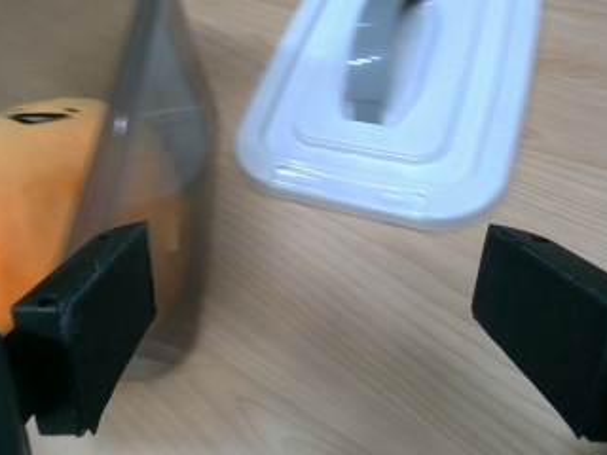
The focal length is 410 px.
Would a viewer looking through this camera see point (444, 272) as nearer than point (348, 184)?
Yes

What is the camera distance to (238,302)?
0.770ft

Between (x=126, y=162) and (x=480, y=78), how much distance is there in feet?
0.780

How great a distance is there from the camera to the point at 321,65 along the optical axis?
0.999 feet

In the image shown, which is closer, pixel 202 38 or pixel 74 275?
pixel 74 275

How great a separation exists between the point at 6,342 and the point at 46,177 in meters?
0.124

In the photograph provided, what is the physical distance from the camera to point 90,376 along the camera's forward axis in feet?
0.218

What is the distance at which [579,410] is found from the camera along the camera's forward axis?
0.072m

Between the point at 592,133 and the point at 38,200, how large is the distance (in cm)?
29.3

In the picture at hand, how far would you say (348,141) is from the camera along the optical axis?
26.4cm

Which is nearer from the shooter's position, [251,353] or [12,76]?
[251,353]

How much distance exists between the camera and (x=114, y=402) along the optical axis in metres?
0.218

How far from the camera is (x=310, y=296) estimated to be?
0.756ft

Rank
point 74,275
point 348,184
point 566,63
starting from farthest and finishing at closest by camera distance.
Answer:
point 566,63, point 348,184, point 74,275

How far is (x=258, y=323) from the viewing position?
22.8 centimetres

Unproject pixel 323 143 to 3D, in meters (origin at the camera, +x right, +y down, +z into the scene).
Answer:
(0.012, -0.054, 0.266)

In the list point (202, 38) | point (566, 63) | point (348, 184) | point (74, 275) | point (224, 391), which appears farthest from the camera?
point (202, 38)

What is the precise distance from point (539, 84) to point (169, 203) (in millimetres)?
242

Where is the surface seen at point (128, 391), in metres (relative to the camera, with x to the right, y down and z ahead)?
(-0.097, 0.091, 0.220)

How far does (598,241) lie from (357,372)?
0.464 feet

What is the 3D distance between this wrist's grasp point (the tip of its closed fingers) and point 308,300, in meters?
0.122

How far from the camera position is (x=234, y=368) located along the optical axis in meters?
0.218

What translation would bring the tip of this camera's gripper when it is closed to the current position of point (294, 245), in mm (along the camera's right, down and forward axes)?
(-6, 4, 134)

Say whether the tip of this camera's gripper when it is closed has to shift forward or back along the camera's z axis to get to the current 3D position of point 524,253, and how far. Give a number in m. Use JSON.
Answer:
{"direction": "back", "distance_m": 0.028}

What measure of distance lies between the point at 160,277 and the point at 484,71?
24.4 cm

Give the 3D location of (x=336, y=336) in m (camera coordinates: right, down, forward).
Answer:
(0.017, 0.057, 0.219)

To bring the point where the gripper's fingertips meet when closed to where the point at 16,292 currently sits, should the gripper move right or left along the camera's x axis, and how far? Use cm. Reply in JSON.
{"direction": "left", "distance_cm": 11.0}
